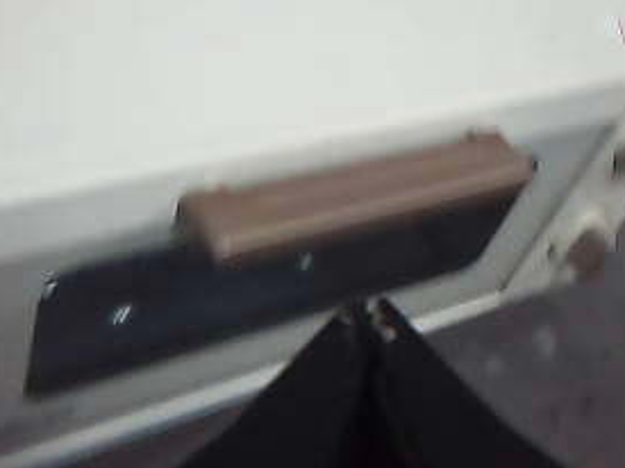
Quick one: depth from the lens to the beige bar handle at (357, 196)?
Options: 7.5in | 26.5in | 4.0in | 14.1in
14.1in
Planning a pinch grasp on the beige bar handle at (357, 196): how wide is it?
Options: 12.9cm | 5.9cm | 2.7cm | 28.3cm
2.7cm
